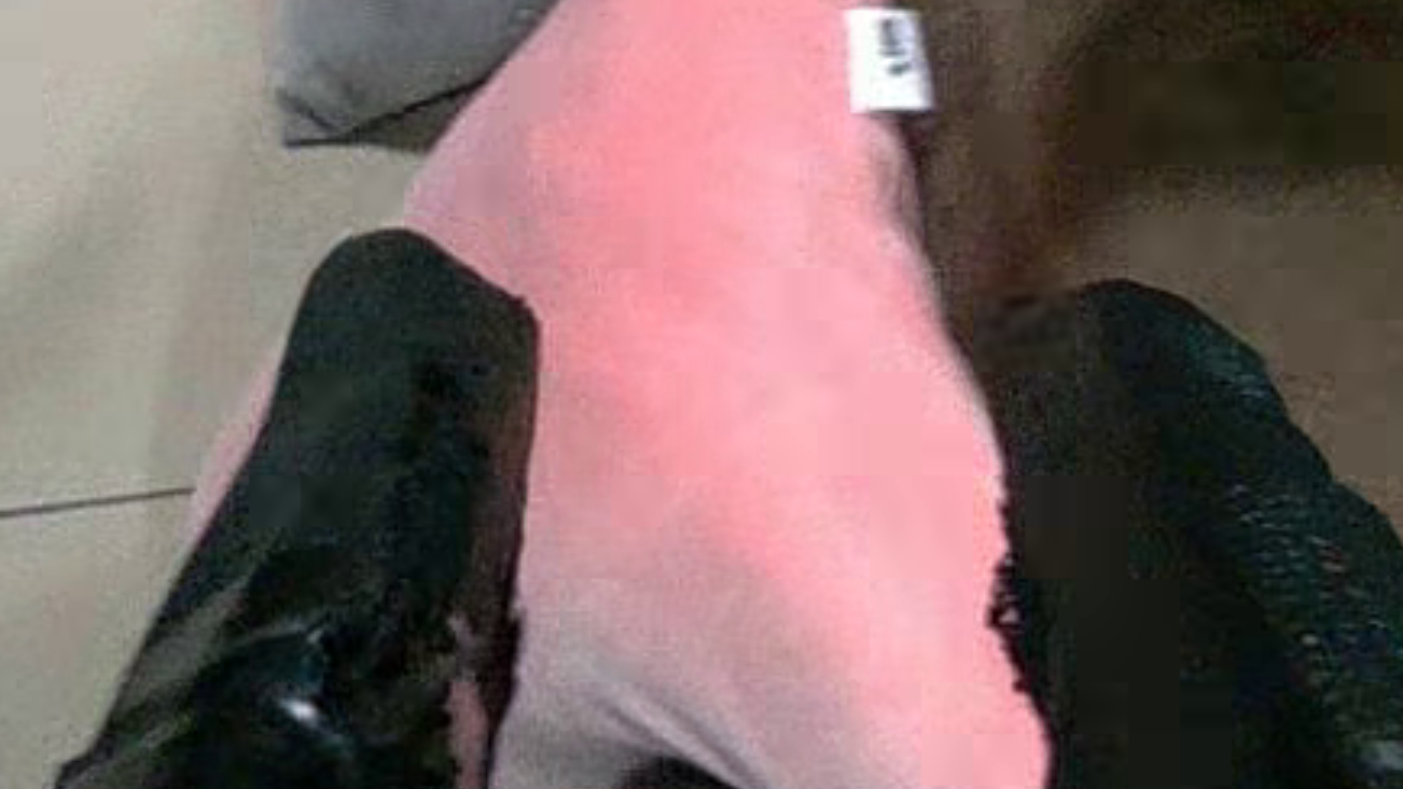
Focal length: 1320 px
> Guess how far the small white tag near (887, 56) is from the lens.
Approximately 11.7 in.
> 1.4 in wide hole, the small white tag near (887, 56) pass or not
Yes.
